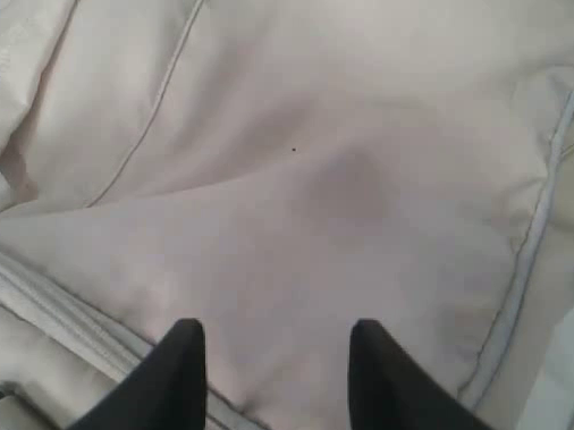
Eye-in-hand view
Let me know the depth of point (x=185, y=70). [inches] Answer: 12.0in.
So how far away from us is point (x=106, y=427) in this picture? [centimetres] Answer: 7.6cm.
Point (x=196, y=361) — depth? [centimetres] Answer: 10.4cm.
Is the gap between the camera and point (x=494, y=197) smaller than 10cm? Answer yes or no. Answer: No.
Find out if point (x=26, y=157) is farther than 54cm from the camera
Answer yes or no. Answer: No.
